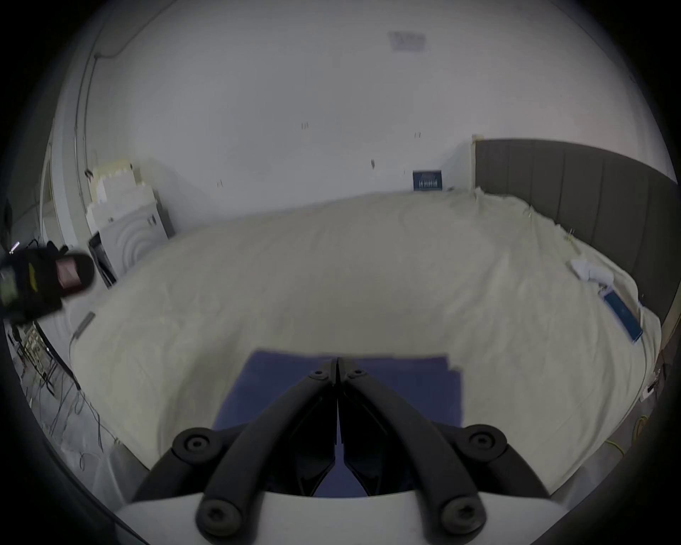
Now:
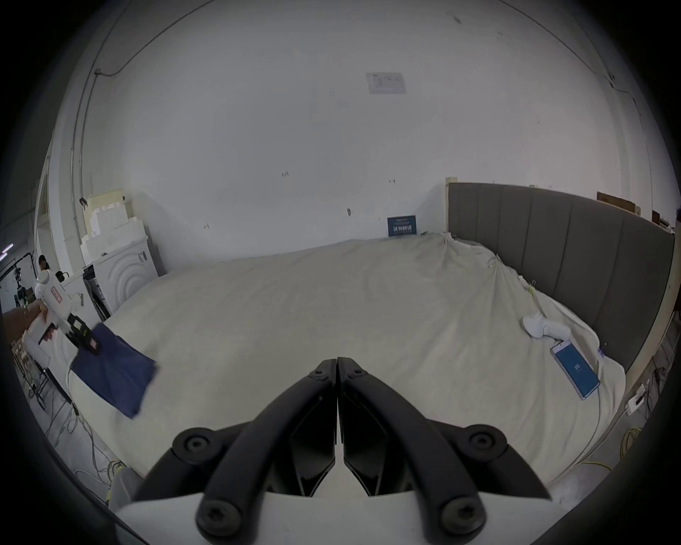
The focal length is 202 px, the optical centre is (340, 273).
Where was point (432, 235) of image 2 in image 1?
[459, 190]
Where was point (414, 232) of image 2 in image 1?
[440, 188]
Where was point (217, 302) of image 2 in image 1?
[233, 249]
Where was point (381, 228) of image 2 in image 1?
[406, 180]
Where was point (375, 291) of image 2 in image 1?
[414, 229]
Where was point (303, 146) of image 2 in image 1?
[324, 97]
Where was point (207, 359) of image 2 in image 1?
[220, 302]
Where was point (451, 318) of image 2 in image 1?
[502, 254]
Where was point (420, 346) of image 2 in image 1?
[478, 277]
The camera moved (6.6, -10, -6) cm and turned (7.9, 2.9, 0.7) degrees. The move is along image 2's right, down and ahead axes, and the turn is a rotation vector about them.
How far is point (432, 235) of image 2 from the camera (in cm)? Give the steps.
Same point in image 1: (459, 190)
Lens distortion: too large to triangulate
Estimated depth ≈ 103.1 cm
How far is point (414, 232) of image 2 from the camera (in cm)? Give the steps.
Same point in image 1: (440, 188)
Lens distortion: too large to triangulate
Estimated depth ≈ 116.5 cm
